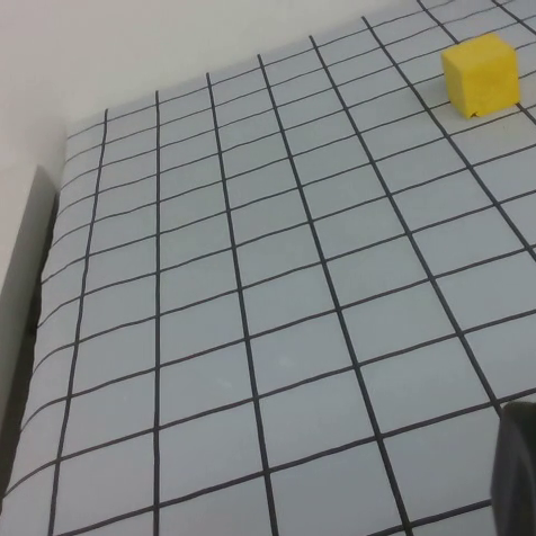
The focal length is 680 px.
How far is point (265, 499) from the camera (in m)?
0.268
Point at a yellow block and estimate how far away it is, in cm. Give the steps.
Position in the image: (480, 67)
Opposite edges: (475, 39), (489, 112)
Size in pixels = sqrt((489 - 475)^2 + (112 - 39)^2) = 74 px
True size: about 4.6 cm
Distance from the camera = focal length * true size / size in pixels = 680 * 4.6 / 74 = 42.3 cm
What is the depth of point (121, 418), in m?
0.322
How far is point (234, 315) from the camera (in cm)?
35.4
